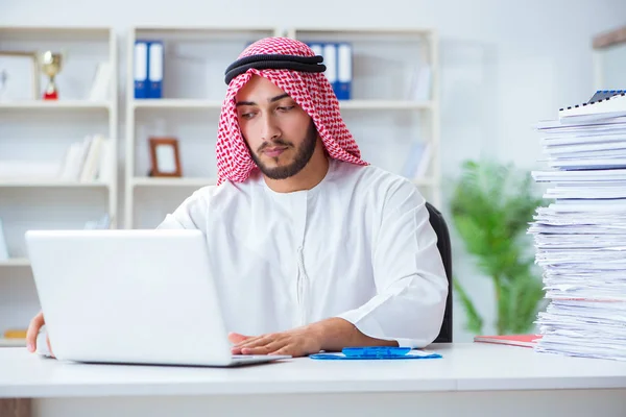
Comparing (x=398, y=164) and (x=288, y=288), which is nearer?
(x=288, y=288)

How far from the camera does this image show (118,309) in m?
1.33

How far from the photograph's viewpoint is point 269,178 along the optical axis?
2.39 meters

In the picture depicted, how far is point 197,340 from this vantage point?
1.31 m

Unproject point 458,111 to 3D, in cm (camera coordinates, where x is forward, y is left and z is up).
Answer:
(545, -86, 58)

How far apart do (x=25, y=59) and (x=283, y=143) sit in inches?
126

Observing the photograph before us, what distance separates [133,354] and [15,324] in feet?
13.1

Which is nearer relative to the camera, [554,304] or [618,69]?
[554,304]

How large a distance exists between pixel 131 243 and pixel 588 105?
811 mm

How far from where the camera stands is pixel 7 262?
4.82 m

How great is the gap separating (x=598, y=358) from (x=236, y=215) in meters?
1.11

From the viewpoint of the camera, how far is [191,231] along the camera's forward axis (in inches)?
50.1

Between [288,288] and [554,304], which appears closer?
[554,304]

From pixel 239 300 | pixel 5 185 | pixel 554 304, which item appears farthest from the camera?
pixel 5 185

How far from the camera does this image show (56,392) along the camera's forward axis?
45.8 inches

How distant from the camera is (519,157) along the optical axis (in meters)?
5.48

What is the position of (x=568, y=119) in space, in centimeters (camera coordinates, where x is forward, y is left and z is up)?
(160, -44, 16)

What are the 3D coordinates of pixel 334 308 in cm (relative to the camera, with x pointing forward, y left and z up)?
(224, -5, -24)

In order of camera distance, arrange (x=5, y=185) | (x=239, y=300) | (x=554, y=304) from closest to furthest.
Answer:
(x=554, y=304) → (x=239, y=300) → (x=5, y=185)

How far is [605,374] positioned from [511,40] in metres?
4.45

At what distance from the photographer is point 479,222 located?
5.16 metres

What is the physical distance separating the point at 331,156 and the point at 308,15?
3.06 meters

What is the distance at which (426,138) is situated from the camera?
5.28 meters
